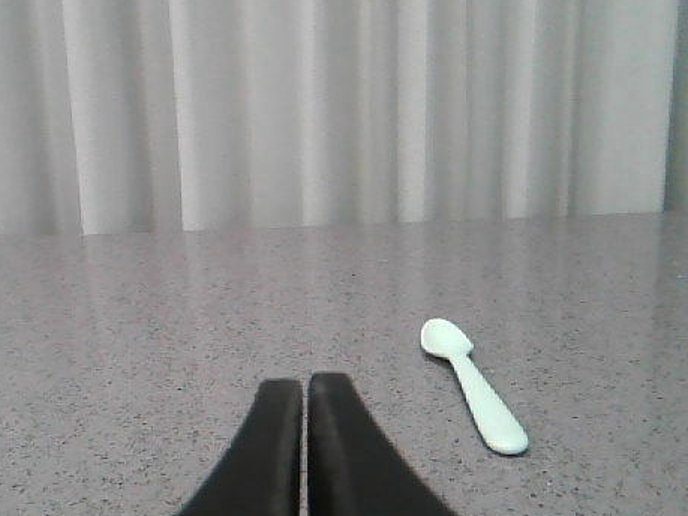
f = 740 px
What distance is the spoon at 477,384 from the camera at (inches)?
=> 17.3
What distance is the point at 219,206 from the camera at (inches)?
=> 34.3
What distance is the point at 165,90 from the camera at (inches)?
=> 33.0
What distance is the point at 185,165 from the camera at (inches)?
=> 32.6
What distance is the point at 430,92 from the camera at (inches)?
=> 33.0
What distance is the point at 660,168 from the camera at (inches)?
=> 34.4
